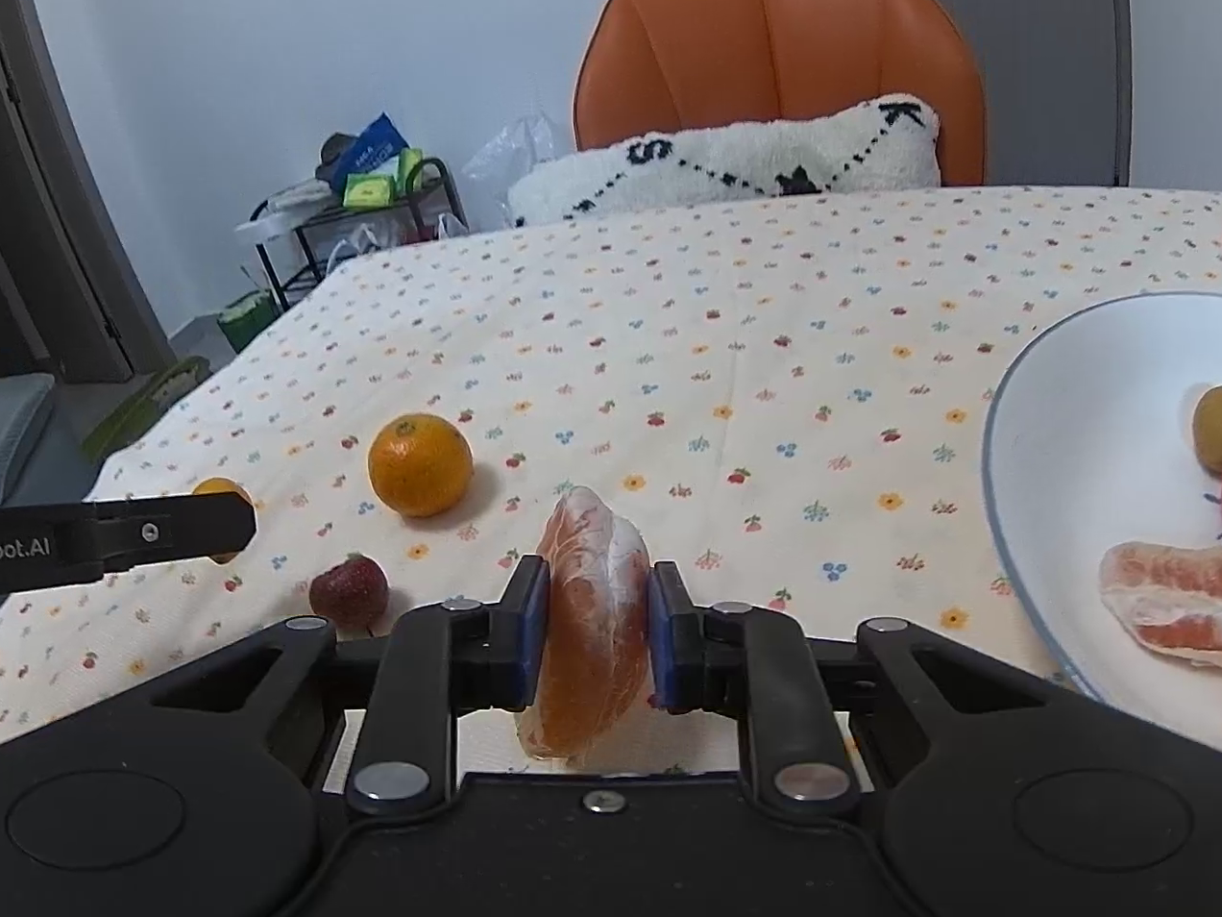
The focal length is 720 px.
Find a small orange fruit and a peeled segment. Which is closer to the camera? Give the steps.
Small orange fruit: at (420, 456), depth ≈ 24.8 cm
Peeled segment: at (596, 630), depth ≈ 12.1 cm
Depths: 12.1 < 24.8
Answer: peeled segment
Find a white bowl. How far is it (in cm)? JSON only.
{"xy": [1087, 433], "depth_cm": 19.1}
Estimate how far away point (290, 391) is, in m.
0.376
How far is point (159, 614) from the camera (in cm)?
23.8
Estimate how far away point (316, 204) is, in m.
1.927
